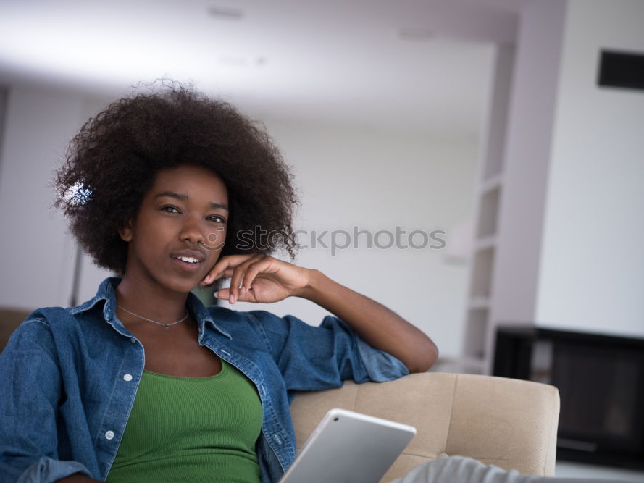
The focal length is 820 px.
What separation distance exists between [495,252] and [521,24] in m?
1.32

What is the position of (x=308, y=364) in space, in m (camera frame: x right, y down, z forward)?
(-0.03, 0.25, 1.65)

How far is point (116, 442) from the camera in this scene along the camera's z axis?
1.38 m

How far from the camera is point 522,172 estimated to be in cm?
424

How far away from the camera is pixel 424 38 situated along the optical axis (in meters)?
5.22

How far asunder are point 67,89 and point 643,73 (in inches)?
207

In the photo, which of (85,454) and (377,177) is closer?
(85,454)

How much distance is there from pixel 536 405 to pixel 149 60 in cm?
538

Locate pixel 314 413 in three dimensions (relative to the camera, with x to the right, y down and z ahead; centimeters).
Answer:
(-2, 34, 163)

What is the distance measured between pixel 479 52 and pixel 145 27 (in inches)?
87.9

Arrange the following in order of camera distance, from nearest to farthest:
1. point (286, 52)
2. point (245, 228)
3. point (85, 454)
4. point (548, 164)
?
point (85, 454) < point (245, 228) < point (548, 164) < point (286, 52)

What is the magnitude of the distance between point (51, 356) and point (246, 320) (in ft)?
1.51

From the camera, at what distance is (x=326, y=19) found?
5039 millimetres

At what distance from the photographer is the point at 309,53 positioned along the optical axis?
577 centimetres

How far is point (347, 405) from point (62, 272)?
6403 millimetres

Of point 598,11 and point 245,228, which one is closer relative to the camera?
point 245,228

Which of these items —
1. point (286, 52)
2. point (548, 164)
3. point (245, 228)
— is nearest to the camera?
point (245, 228)

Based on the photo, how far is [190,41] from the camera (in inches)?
227

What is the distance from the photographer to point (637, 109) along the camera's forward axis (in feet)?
12.8

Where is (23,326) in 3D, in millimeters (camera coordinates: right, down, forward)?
(-499, 142, 1373)

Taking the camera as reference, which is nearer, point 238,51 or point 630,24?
point 630,24

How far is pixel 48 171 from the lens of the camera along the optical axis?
301 inches

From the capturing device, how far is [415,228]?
779 cm
